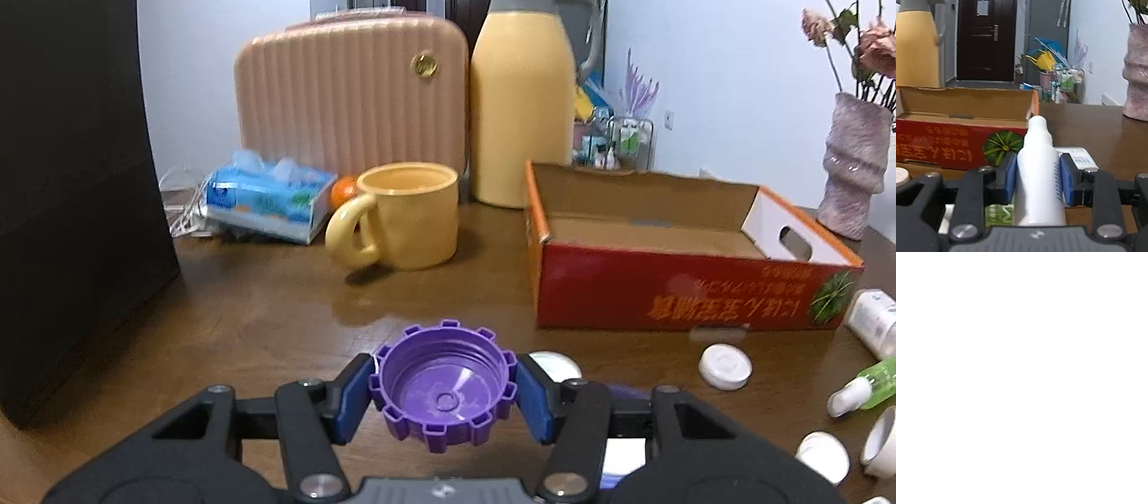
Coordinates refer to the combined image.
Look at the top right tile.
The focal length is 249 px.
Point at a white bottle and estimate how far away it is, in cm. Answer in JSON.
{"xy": [1039, 173], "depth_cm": 11.8}
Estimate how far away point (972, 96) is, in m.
0.53
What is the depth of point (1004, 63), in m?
4.88
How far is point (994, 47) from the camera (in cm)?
478.5
